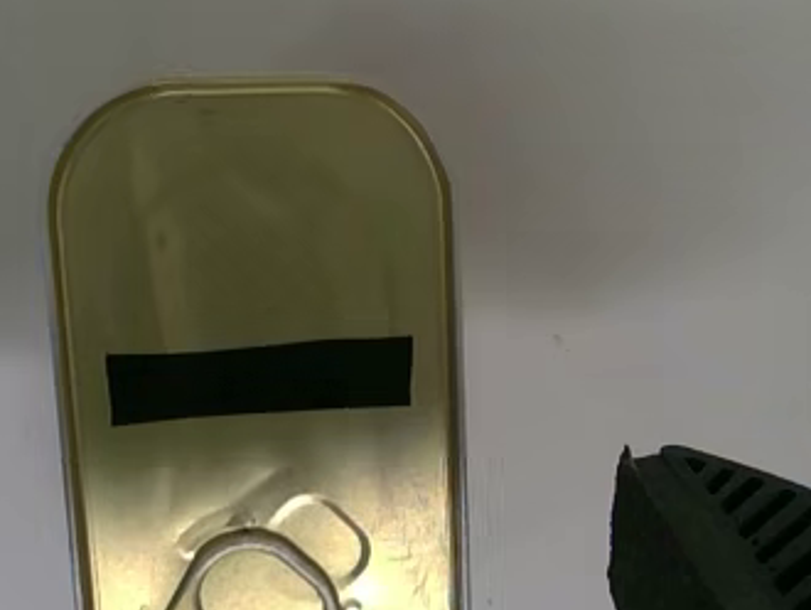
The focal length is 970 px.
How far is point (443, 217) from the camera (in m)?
0.137
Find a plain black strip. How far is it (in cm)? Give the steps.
Location: (261, 377)
Edge pixels: (110, 391), (412, 370)
Apparent size = √((412 - 110)² + (391 - 370)²) = 303 px
Real size ≈ 4.3 cm
Distance from the camera = focal length × real size / apparent size = 970 × 4.3 / 303 = 13.8 cm
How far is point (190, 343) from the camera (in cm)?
13.6
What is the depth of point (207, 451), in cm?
13.9
